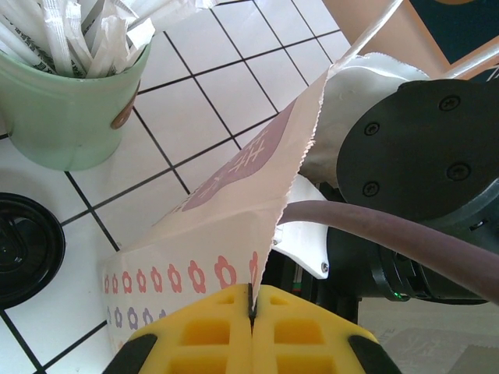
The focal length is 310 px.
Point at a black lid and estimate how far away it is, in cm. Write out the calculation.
Location: (32, 234)
Edges: (32, 200), (32, 295)
Size in the image = 295 - 200 = 95 px
Actual size ~ 7.8 cm
Depth = focal length * actual size / size in the image = 310 * 7.8 / 95 = 25.5 cm
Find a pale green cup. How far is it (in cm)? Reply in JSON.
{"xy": [59, 118], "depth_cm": 21.9}
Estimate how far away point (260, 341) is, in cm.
6.2
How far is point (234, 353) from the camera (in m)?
0.06
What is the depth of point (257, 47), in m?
0.50
